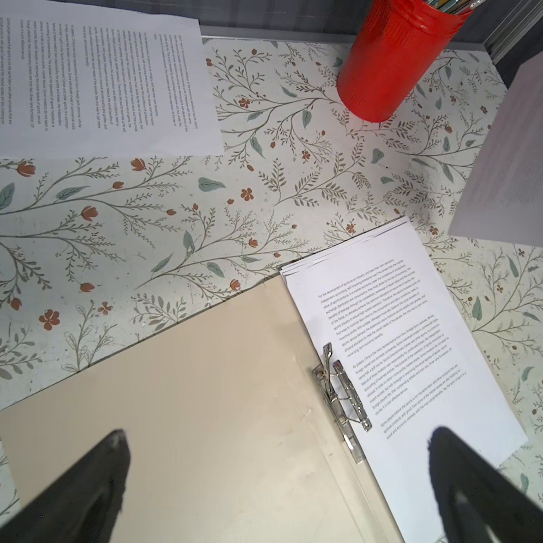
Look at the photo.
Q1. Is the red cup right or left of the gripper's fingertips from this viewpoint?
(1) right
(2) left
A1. (1) right

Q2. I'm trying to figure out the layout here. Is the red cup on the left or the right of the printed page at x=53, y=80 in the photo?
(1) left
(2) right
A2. (2) right

